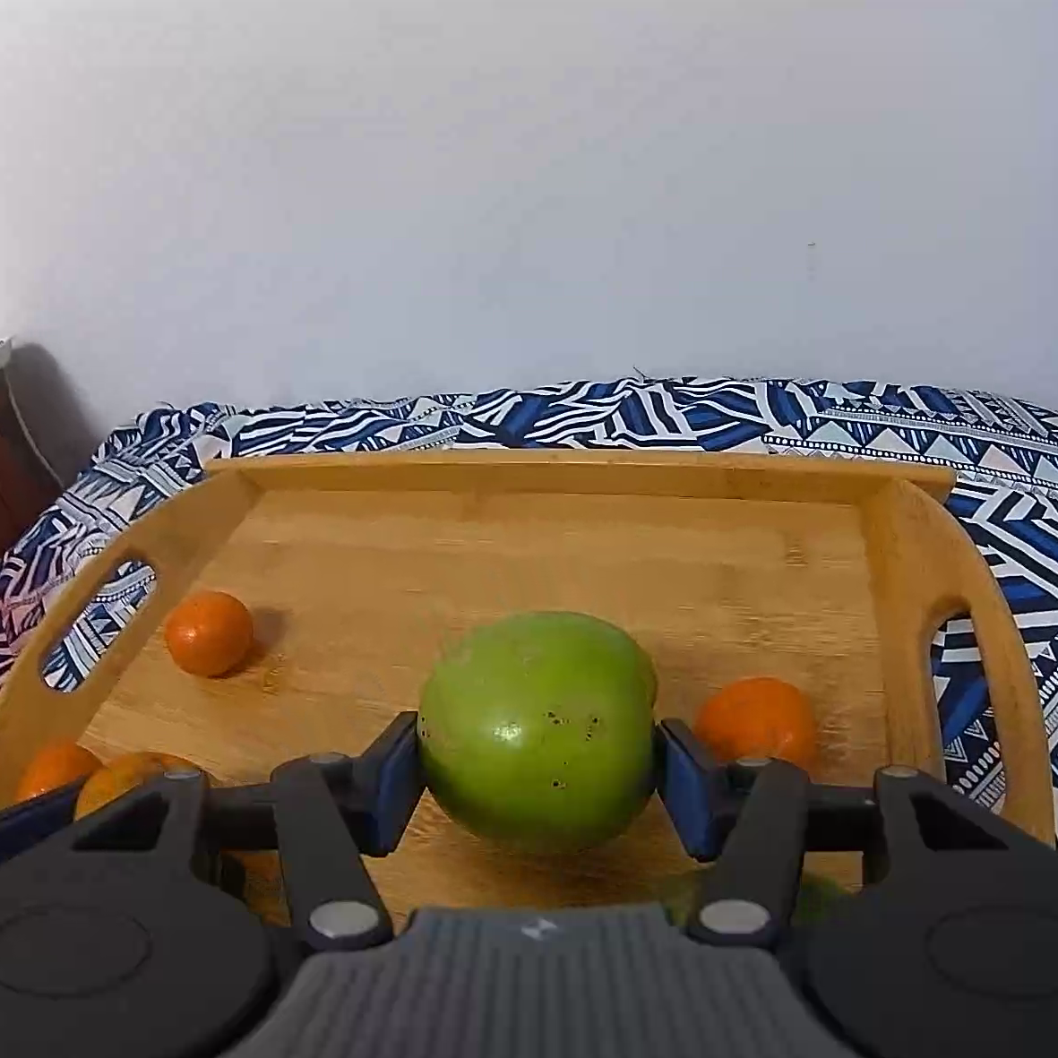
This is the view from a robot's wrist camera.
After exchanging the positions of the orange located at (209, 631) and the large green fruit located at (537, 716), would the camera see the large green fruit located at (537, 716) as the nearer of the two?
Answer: No.
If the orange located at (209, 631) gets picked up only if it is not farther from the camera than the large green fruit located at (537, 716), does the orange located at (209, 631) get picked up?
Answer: No.
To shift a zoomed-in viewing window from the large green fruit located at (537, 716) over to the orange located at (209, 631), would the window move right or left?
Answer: Left.
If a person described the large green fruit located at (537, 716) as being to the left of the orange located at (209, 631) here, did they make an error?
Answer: Yes.
